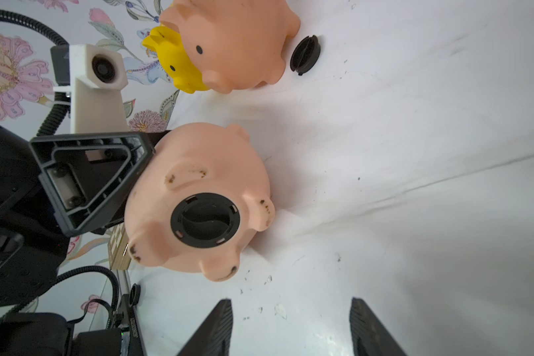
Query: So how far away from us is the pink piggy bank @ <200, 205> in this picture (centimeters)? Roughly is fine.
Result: roughly 14 cm
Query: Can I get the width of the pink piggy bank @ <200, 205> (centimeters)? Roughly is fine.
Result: roughly 9 cm
